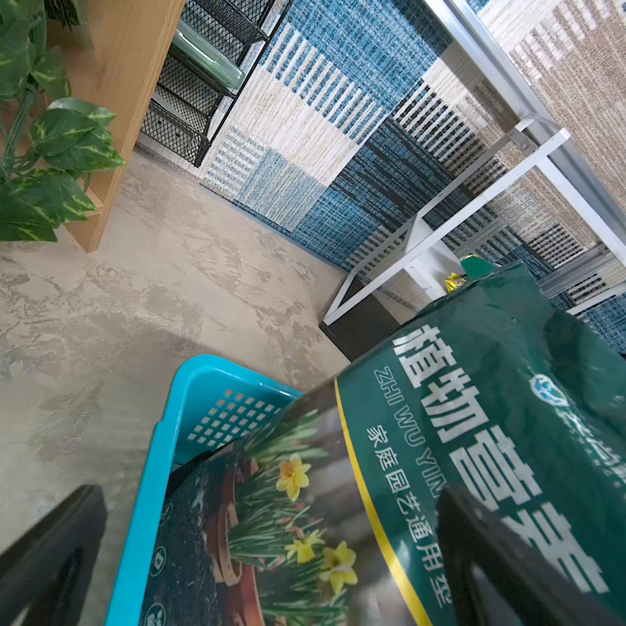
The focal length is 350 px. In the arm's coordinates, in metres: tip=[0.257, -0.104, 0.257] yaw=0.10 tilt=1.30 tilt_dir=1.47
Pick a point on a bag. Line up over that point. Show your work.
Bag: pixel (494, 400)
Going straight down, the gripper lands at: (115, 577)
Error right in the picture ≈ 0.137 m
Error up in the picture ≈ 0.068 m
Picture right, in the arm's axes = (cos(yaw), sin(yaw)) = (cos(0.10), sin(0.10)) = (0.995, 0.100)
Picture up, in the arm's axes = (-sin(yaw), cos(yaw)) = (-0.100, 0.995)
Move = error right × picture right + error up × picture up = 0.137 × (0.995, 0.100) + 0.068 × (-0.100, 0.995) = (0.130, 0.081) m
New position = tip + move = (0.257, -0.104) + (0.130, 0.081) = (0.387, -0.023) m
Distance to move = √(0.130² + 0.081²) = 0.153 m
Already lined up (within 0.02 m)? 0.153 ≥ 0.02, so no
